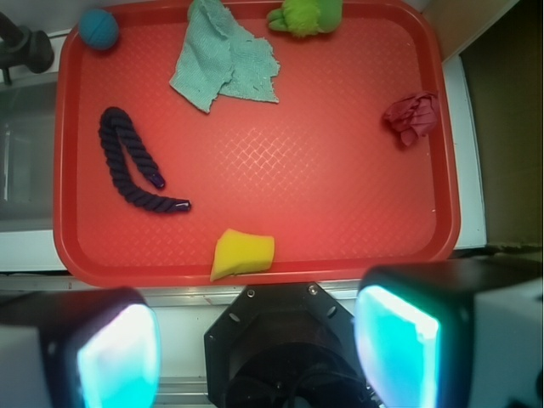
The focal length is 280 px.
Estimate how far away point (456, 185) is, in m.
0.280
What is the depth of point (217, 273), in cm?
25.9
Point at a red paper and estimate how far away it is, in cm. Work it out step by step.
Location: (411, 117)
Opposite edges: (394, 131), (437, 97)
Size in the image = √((437 - 394)² + (131 - 97)²) = 55 px
Physical size ≈ 4.9 cm
Distance = focal length × physical size / size in the image = 280 × 4.9 / 55 = 24.9 cm
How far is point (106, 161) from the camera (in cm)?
28.7
